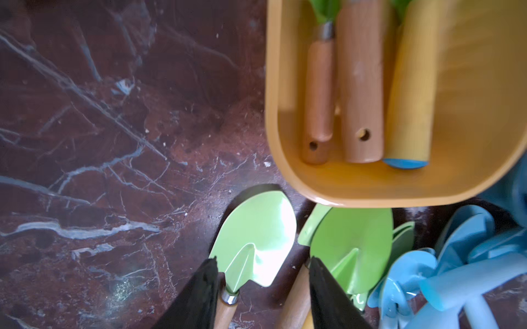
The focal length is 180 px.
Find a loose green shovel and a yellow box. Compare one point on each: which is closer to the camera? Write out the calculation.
Loose green shovel: pixel (257, 236), depth ≈ 17.6 cm
Yellow box: pixel (272, 85), depth ≈ 8.7 cm
Compare the depths: 8.7 < 17.6
Closer: yellow box
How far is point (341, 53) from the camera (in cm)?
10.6
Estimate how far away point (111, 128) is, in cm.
14.5
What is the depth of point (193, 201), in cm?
16.8
